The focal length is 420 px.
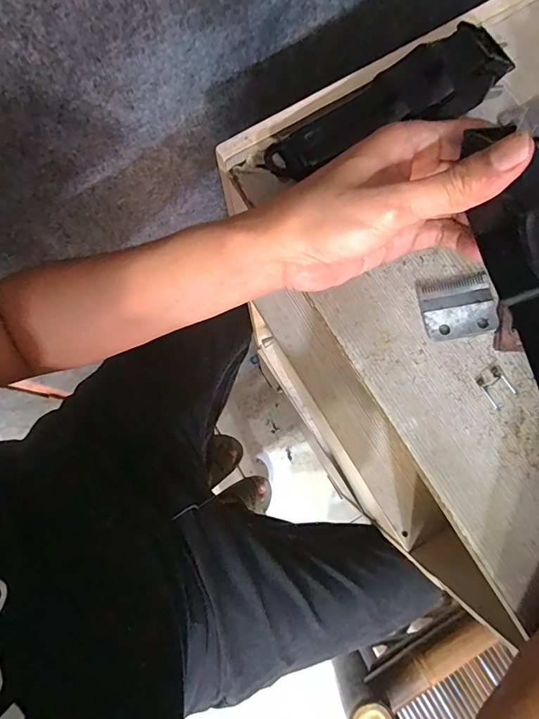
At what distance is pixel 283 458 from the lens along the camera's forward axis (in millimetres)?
1142

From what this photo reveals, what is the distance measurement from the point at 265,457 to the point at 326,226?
98.8 cm

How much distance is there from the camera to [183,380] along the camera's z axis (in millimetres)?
631

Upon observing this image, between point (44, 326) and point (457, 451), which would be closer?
point (457, 451)

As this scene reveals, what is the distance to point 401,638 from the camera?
2.407ft

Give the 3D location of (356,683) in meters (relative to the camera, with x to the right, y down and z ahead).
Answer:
(0.139, 0.519, 0.674)

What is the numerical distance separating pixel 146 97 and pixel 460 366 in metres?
0.360

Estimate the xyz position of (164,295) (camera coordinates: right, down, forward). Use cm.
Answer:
(-7.1, -4.3, 28.5)

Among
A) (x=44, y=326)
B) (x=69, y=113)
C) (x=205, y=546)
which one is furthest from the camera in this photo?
(x=205, y=546)

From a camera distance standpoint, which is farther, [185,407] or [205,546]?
[185,407]

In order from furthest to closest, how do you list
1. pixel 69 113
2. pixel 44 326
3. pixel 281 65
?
pixel 281 65, pixel 69 113, pixel 44 326

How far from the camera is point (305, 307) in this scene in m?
0.564

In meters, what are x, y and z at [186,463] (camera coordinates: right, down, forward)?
(-0.112, 0.141, 0.570)

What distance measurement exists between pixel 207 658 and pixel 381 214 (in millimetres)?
525

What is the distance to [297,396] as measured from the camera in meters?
0.820

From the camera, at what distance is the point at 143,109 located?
1.306 feet

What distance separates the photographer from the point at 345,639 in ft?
1.814

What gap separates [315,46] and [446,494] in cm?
45.7

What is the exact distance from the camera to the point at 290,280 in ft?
0.840

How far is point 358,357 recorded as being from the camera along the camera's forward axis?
27.3cm

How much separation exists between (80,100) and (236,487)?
2.768 feet

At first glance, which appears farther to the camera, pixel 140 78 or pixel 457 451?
pixel 140 78

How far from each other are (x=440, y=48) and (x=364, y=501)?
632 millimetres
